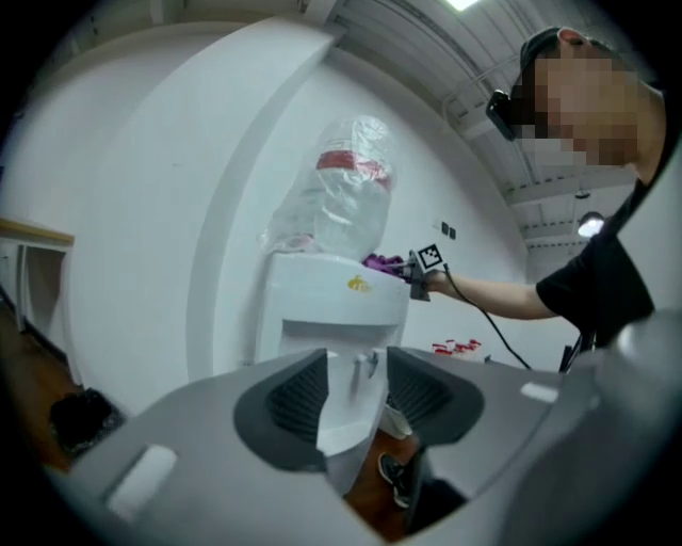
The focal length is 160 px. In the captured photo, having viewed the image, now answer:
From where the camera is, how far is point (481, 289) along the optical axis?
1.131 feet

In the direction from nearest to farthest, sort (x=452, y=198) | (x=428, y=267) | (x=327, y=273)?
(x=327, y=273), (x=428, y=267), (x=452, y=198)

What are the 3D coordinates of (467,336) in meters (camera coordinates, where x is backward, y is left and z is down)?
(-1.280, -1.143, 0.652)

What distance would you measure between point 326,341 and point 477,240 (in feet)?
5.993

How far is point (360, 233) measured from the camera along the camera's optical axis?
1.101ft

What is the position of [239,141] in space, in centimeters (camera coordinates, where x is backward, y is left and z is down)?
(-34.1, 32.0, -37.4)

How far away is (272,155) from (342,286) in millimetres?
697

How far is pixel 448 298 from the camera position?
1.093 metres

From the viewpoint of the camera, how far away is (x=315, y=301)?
238 millimetres

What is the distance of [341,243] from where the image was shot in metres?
0.331

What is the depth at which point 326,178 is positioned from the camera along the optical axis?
1.040ft

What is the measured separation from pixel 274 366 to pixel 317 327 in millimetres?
202

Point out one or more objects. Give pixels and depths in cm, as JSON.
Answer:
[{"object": "dispenser", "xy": [336, 309], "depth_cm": 25.5}]

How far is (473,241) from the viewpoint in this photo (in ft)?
4.422

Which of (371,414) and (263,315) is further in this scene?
(371,414)

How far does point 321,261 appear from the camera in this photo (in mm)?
244

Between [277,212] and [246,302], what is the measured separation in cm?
38.1

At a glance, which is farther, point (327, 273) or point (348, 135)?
point (348, 135)
